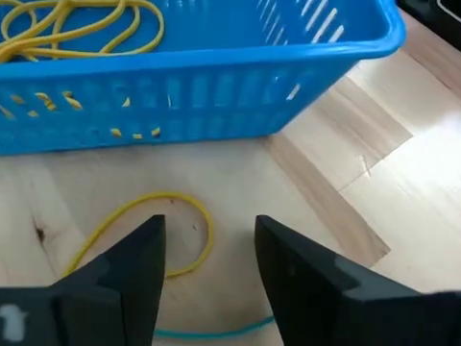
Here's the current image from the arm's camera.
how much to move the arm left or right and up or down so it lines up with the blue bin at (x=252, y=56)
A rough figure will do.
Right 0 centimeters / up 6 centimeters
